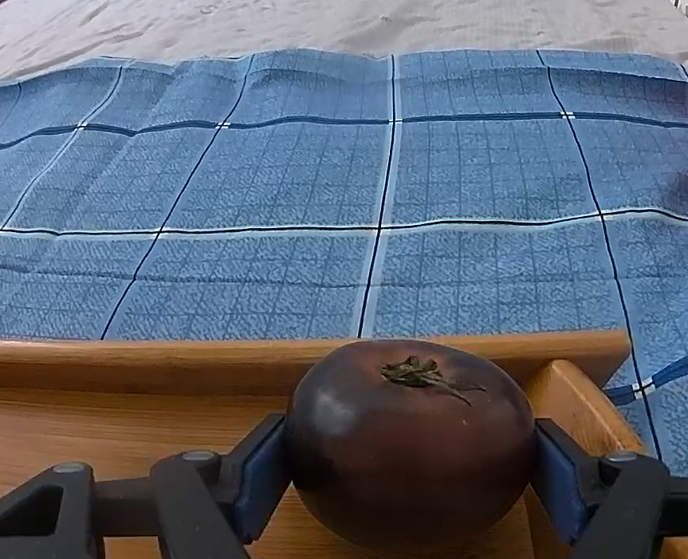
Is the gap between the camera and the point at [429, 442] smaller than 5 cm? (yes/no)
No
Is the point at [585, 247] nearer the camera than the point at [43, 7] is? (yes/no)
Yes
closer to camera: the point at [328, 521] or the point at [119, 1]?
The point at [328, 521]
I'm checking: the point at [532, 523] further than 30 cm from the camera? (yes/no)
No
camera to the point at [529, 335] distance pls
Approx. 19.3 cm
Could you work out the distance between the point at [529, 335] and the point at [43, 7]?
Approx. 98.7 cm
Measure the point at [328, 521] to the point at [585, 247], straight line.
Approx. 19.2 cm
